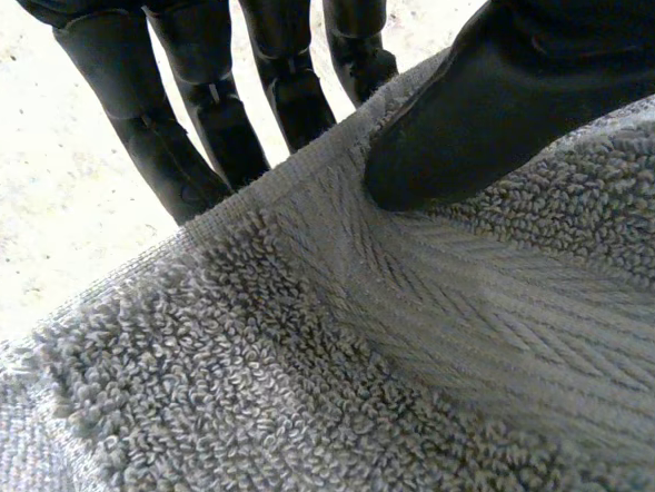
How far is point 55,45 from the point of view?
438mm

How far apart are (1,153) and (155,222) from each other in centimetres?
15.6

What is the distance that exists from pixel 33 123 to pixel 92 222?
0.365ft

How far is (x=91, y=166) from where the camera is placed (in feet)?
1.483

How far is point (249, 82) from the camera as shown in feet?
1.598

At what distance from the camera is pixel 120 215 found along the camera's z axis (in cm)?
46.1

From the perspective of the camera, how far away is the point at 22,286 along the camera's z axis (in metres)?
0.443

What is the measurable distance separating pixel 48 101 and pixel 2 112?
42 millimetres

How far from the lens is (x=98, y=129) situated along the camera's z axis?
45.1cm

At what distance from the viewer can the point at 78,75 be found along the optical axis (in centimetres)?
44.4

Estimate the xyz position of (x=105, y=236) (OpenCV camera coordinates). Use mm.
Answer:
(-233, -10, 459)

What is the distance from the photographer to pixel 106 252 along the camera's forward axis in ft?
1.509

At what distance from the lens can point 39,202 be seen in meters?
0.442

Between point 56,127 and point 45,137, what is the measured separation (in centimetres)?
1.5

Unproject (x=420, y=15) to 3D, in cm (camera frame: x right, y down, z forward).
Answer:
(11.5, -28.3, 53.1)

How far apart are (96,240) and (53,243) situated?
0.040 metres

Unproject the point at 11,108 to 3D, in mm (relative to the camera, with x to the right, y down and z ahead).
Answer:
(-311, -135, 431)
